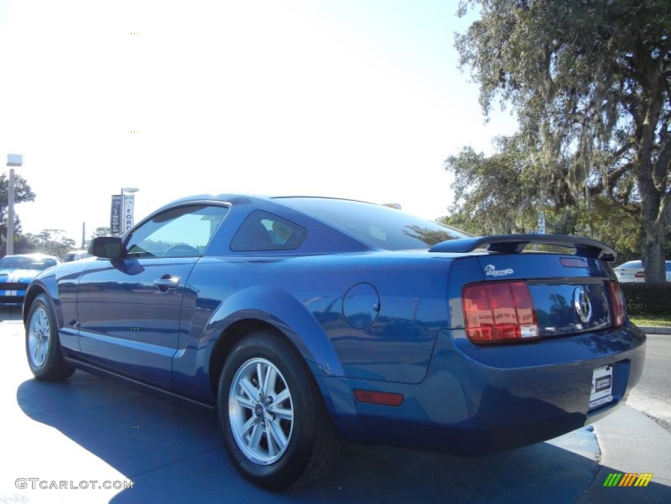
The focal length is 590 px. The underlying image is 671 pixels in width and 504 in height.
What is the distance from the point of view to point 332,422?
2.78 metres

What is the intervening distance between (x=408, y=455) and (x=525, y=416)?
1288mm

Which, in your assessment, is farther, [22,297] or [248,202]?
[22,297]

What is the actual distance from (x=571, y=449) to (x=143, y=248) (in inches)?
127

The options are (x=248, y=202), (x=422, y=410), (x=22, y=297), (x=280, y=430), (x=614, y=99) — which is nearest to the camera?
(x=422, y=410)

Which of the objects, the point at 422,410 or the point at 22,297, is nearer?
the point at 422,410

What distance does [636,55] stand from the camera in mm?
15828

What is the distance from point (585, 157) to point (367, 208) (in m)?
14.6

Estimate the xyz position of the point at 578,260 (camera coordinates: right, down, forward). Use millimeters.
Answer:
(1228, 45, 2988)

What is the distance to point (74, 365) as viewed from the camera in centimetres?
470

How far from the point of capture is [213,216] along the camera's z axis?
3.86m

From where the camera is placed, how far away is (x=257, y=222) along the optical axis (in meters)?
3.52

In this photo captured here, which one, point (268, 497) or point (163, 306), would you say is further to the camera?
point (163, 306)

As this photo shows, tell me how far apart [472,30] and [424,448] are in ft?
58.4

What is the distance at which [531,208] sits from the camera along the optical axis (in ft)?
65.1

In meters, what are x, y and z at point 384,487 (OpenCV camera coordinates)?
(0.26, 1.22, 3.07)

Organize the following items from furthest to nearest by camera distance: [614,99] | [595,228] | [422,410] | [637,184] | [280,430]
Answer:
[595,228] > [637,184] > [614,99] > [280,430] > [422,410]

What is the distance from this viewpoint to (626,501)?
297cm

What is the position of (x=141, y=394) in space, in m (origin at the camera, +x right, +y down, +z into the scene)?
(-1.58, 1.16, 4.83)

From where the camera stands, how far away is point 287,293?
117 inches

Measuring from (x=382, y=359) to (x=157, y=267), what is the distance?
6.26 feet

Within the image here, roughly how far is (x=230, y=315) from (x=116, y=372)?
1.45m

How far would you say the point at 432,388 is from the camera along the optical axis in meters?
2.45
